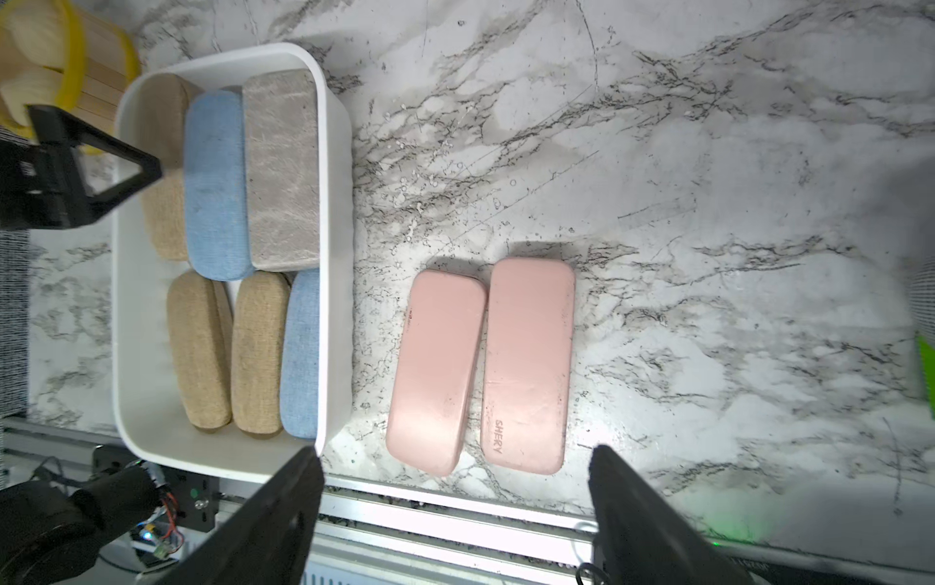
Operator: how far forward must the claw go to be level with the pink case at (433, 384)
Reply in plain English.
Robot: Ignoring sideways offset, the pink case at (433, 384) is ahead of the fingertips along the approach axis by 15.8 centimetres.
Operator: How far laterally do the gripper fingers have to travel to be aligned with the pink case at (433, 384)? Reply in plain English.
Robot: The lateral move that lines the hand up with the pink case at (433, 384) is 2.2 centimetres to the left.
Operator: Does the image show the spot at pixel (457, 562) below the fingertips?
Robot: Yes.
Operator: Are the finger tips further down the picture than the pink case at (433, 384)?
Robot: Yes.
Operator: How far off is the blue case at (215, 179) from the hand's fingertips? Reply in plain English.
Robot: The gap between the jaw tips and the blue case at (215, 179) is about 32.5 centimetres.
